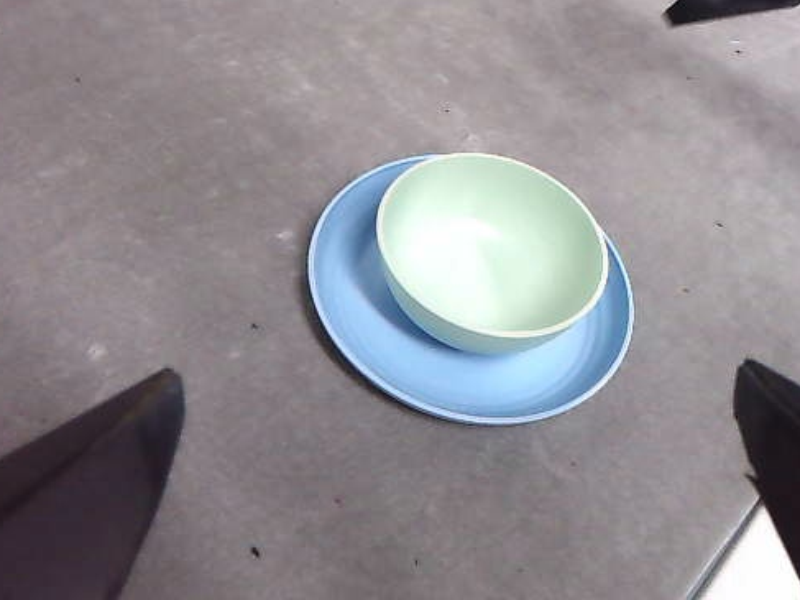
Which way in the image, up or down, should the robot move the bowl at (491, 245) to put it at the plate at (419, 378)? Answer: down
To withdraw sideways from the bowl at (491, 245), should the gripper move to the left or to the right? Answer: left
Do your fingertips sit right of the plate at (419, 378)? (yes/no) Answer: yes
